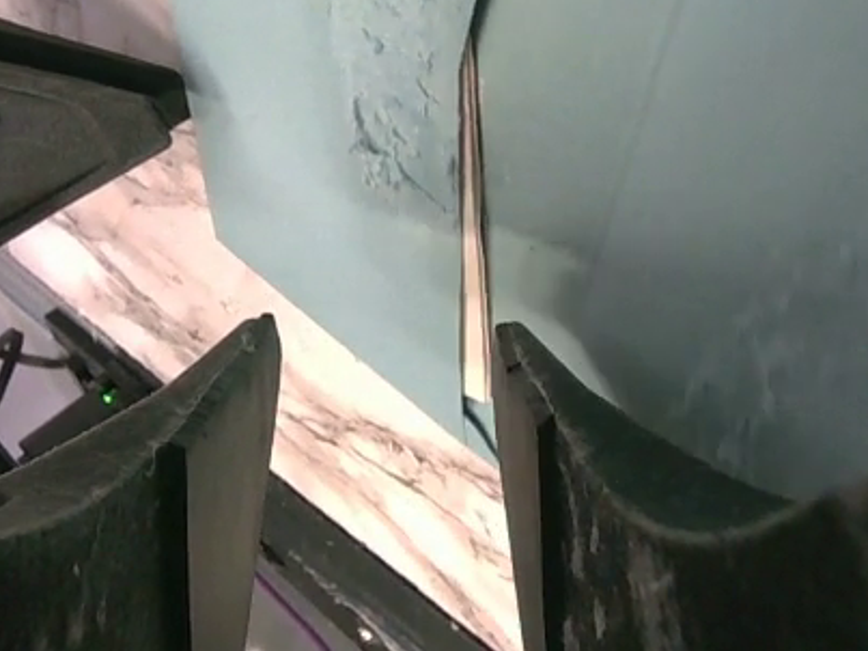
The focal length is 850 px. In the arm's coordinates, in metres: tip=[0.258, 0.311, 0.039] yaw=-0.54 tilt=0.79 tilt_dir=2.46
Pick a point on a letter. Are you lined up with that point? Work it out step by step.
Letter: at (474, 233)
Spot straight below the gripper: (475, 267)
Offset right in the picture ≈ 0.000 m
Offset up in the picture ≈ 0.009 m
Picture right, in the arm's axes = (cos(yaw), sin(yaw)) = (cos(-0.54), sin(-0.54)) = (0.858, -0.514)
Picture up, in the arm's axes = (-sin(yaw), cos(yaw)) = (0.514, 0.858)
Move = offset right * picture right + offset up * picture up = 0.000 * (0.858, -0.514) + 0.009 * (0.514, 0.858) = (0.005, 0.008) m
New position = tip + move = (0.258, 0.311) + (0.005, 0.008) = (0.263, 0.319) m
Distance to move = sqrt(0.005^2 + 0.008^2) = 0.009 m
Lined up (within 0.02 m)? 0.009 < 0.02, so yes
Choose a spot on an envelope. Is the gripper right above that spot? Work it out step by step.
Envelope: at (754, 95)
Spot straight below the gripper: (475, 267)
Offset right in the picture ≈ 0.042 m
Offset up in the picture ≈ 0.059 m
Picture right, in the arm's axes = (cos(yaw), sin(yaw)) = (cos(-0.54), sin(-0.54)) = (0.858, -0.514)
Picture up, in the arm's axes = (-sin(yaw), cos(yaw)) = (0.514, 0.858)
Move = offset right * picture right + offset up * picture up = 0.042 * (0.858, -0.514) + 0.059 * (0.514, 0.858) = (0.066, 0.029) m
New position = tip + move = (0.258, 0.311) + (0.066, 0.029) = (0.324, 0.340) m
Distance to move = sqrt(0.066^2 + 0.029^2) = 0.072 m
Lined up (within 0.02 m)? 0.072 >= 0.02, so no
